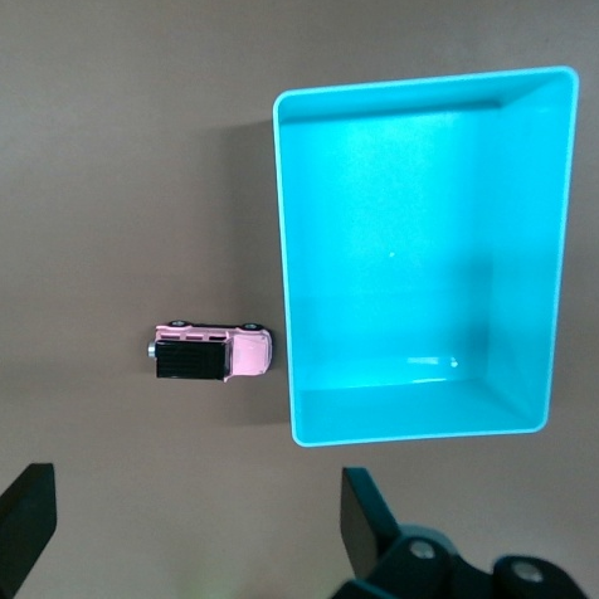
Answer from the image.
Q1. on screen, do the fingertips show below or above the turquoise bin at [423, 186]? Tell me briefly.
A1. In the camera image, the fingertips are below the turquoise bin at [423, 186].

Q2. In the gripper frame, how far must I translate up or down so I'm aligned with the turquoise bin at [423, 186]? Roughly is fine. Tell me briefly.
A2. Go 13 centimeters up.

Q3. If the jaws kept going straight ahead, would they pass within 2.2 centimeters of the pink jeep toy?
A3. No.

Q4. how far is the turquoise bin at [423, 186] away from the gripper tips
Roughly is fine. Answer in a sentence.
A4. The distance separating the turquoise bin from the fingertips is 43 centimeters.

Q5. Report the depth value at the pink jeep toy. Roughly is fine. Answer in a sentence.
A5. Seen from the camera, the pink jeep toy lies at a depth of 50 centimeters.

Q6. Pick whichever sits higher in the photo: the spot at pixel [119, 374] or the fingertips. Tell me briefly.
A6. The spot at pixel [119, 374] is higher in the photo.

